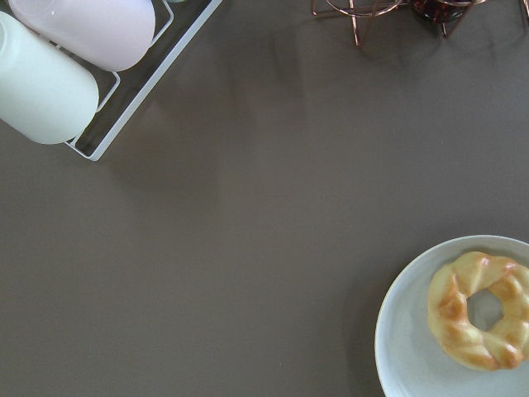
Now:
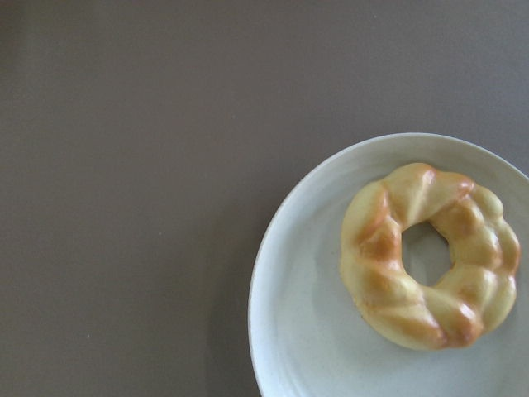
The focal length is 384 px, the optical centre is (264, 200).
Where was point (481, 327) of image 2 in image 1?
[521, 357]
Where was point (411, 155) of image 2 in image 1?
[471, 246]
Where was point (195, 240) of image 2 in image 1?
[335, 305]
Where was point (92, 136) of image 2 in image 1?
[269, 245]
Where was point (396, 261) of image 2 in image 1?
[463, 318]
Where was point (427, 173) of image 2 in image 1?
[483, 260]
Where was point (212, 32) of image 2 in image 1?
[333, 170]
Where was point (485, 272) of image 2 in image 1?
[524, 323]
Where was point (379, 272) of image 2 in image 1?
[453, 327]
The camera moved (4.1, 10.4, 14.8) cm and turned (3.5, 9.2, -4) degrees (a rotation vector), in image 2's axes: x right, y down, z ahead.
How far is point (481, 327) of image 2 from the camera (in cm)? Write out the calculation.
Match in image 1: (521, 357)
Lens distortion: small
Corrected for the turn = (521, 357) rotated by (-3.5, -9.2, 4) degrees = (434, 385)
Parallax in y = 385 - 327 = 58 px
Pixels from centre = 385 - 200 = 185 px
Depth = (focal length · move down - pixels from centre · move ahead) / parallax = (384 · 10.4 - 185 · 14.8) / 58 = (3993.6 - 2738) / 58 = 1255.6 / 58 = 21.6 cm
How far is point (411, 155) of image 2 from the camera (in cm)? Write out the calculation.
Match in image 1: (471, 246)
Lens distortion: small
Corrected for the turn = (471, 246) rotated by (-3.5, -9.2, 4) degrees = (395, 278)
Parallax in y = 278 - 155 = 123 px
Pixels from centre = 278 - 200 = 78 px
Depth = (focal length · move down - pixels from centre · move ahead) / parallax = (384 · 10.4 - 78 · 14.8) / 123 = (3993.6 - 1154.4) / 123 = 2839.2 / 123 = 23.1 cm
